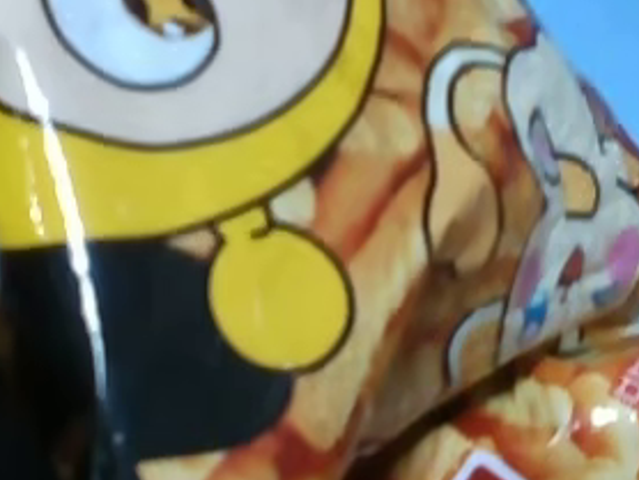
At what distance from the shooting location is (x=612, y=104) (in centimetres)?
20.2

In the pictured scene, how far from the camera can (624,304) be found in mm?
124

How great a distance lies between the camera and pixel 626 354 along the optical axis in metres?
0.123

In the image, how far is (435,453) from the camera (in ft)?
0.402

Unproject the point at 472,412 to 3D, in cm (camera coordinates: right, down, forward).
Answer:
(1.3, 1.5, 12.2)

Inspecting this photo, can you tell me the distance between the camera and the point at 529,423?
0.397ft

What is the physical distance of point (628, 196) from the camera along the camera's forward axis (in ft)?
0.387

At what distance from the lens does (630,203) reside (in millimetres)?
118

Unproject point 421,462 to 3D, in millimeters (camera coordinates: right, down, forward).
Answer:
(9, 19, 123)

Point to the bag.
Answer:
(139,33)

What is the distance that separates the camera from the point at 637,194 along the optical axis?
12.0 cm
